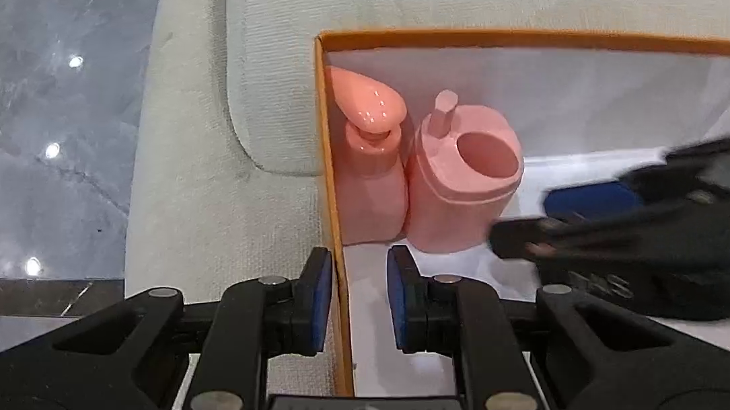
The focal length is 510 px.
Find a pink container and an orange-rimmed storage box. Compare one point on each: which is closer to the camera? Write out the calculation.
Pink container: at (465, 167), depth ≈ 21.0 cm
Orange-rimmed storage box: at (593, 107), depth ≈ 26.3 cm
Comparison: 21.0 < 26.3
Closer to the camera: pink container
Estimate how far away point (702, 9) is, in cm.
36.7
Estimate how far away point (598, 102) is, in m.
0.26
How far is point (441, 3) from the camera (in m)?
0.32
